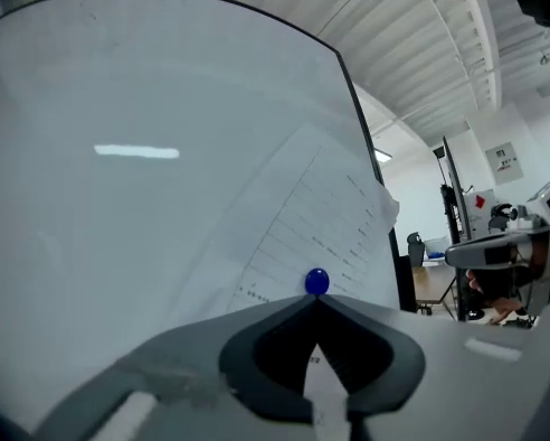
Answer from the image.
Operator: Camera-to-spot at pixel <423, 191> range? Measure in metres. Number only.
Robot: 2.326
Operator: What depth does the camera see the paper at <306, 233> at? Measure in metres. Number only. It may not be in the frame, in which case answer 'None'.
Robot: 0.169
